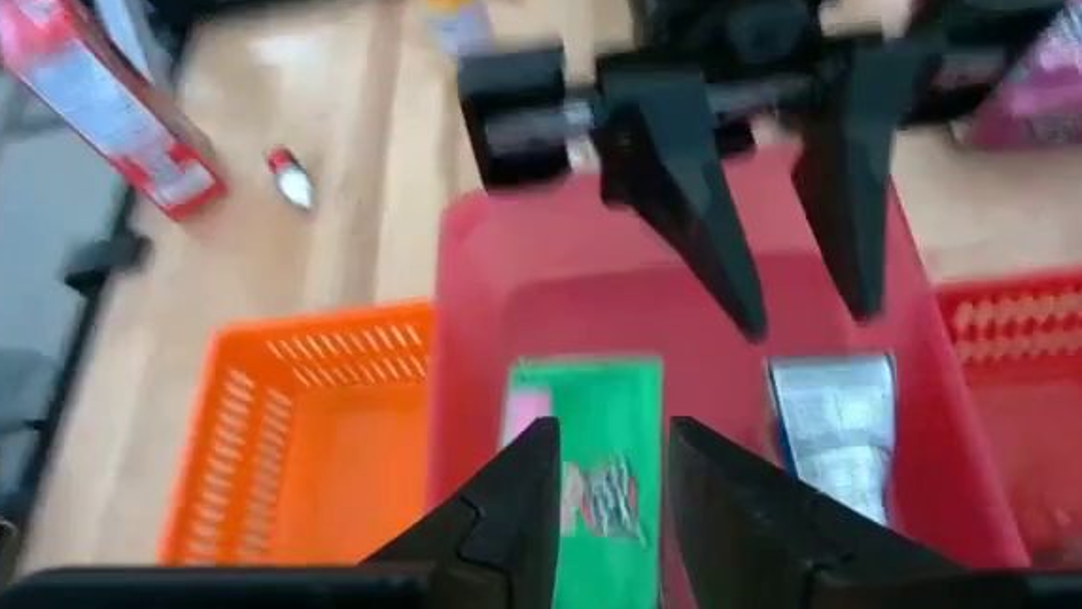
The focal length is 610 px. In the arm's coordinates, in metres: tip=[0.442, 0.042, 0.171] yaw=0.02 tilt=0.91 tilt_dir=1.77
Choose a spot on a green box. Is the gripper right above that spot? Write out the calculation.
Green box: at (594, 504)
Going straight down, the gripper lands at: (633, 496)
Gap right in the picture ≈ -0.009 m
Gap up in the picture ≈ -0.001 m
Picture right, in the arm's axes = (cos(yaw), sin(yaw)) = (cos(0.02), sin(0.02)) = (1.000, 0.020)
Picture up, in the arm's axes = (-sin(yaw), cos(yaw)) = (-0.020, 1.000)
Move = gap right × picture right + gap up × picture up = -0.009 × (1.000, 0.020) + (-0.001) × (-0.020, 1.000) = (-0.009, -0.001) m
Target = tip + move = (0.442, 0.042) + (-0.009, -0.001) = (0.433, 0.041) m
Length of the move = √((-0.009)² + (-0.001)²) = 0.009 m
Lined up (within 0.02 m)? 0.009 < 0.02, so yes
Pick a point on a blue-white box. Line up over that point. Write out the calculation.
Blue-white box: at (833, 437)
Going straight down, the gripper lands at: (633, 496)
Gap right in the picture ≈ 0.056 m
Gap up in the picture ≈ 0.025 m
Picture right, in the arm's axes = (cos(yaw), sin(yaw)) = (cos(0.02), sin(0.02)) = (1.000, 0.020)
Picture up, in the arm's axes = (-sin(yaw), cos(yaw)) = (-0.020, 1.000)
Move = gap right × picture right + gap up × picture up = 0.056 × (1.000, 0.020) + 0.025 × (-0.020, 1.000) = (0.056, 0.026) m
Target = tip + move = (0.442, 0.042) + (0.056, 0.026) = (0.498, 0.068) m
Length of the move = √(0.056² + 0.026²) = 0.062 m
Lined up before the move (within 0.02 m)? 0.062 ≥ 0.02, so no
